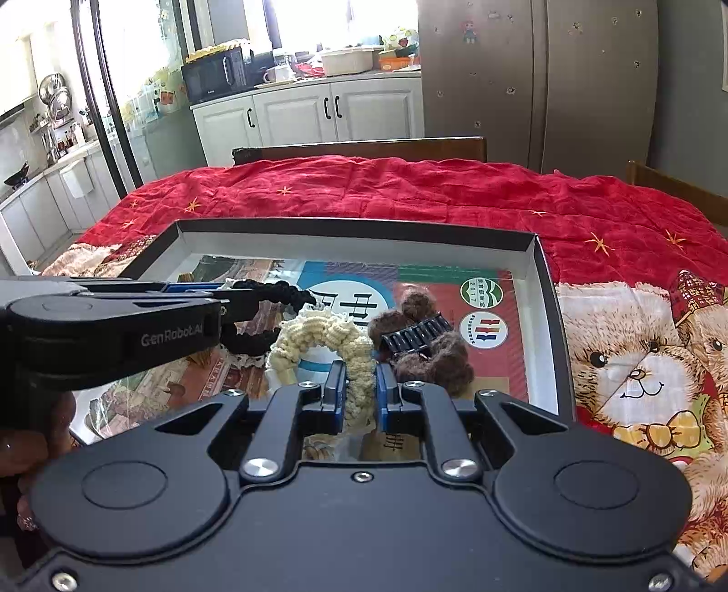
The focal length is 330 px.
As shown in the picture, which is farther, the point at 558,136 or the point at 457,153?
the point at 558,136

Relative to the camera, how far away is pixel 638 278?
0.212m

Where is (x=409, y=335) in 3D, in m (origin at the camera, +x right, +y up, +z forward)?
(0.023, -0.024, 0.165)

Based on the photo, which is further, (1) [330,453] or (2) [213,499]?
(1) [330,453]

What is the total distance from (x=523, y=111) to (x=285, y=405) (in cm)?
123.4

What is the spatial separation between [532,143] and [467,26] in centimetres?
47.4

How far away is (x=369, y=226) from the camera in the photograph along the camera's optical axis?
246 mm

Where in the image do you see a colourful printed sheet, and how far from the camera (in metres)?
(454, 295), 0.220 metres

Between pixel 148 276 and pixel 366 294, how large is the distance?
7.81 inches

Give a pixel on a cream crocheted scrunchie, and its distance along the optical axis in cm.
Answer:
(319, 337), 14.3 cm

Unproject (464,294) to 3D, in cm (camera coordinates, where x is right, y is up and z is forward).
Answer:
(6.9, -0.5, 21.9)

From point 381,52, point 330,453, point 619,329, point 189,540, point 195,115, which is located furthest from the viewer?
point 195,115

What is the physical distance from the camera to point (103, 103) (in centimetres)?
113.1

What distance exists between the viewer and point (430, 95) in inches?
40.84

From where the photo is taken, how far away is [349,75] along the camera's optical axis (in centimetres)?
138.2

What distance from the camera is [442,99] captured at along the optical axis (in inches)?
40.74

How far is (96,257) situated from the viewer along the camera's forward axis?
34.7 centimetres

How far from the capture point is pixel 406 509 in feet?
0.150

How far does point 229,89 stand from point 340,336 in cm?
190.9
